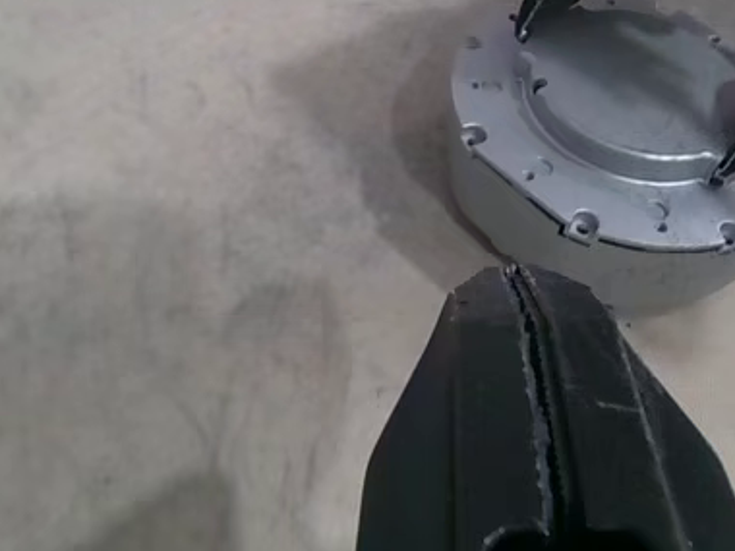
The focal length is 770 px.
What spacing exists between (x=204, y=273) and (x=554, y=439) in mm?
141

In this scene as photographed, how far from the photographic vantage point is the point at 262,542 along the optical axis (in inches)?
6.13

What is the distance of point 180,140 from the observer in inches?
8.55

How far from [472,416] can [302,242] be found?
13.5cm

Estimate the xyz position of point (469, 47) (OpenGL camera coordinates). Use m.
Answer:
(0.026, 0.059, -0.192)

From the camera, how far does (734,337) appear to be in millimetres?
181

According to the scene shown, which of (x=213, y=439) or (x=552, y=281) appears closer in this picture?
(x=552, y=281)

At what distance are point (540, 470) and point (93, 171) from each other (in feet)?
0.585

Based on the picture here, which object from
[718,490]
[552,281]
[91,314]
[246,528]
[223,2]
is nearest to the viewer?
[718,490]

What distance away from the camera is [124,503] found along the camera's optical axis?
0.527ft

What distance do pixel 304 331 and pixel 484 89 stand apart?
0.073 m

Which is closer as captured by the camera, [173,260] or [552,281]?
[552,281]

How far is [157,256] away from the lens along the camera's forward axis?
195 millimetres

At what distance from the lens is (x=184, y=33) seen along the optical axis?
0.243m

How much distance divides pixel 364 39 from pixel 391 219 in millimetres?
74

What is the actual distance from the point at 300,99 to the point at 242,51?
2.9 cm

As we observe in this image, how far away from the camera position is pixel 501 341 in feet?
0.250

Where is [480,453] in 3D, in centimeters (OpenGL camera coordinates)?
(0.9, -1.5, -6.3)

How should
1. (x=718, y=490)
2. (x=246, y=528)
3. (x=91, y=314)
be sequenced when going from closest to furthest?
(x=718, y=490)
(x=246, y=528)
(x=91, y=314)

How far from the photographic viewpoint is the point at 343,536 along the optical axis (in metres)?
0.156

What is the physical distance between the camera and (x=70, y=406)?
0.567ft

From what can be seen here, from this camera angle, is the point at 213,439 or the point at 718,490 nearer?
the point at 718,490

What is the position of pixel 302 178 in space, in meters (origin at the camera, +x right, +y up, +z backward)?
(-0.017, 0.026, -0.210)
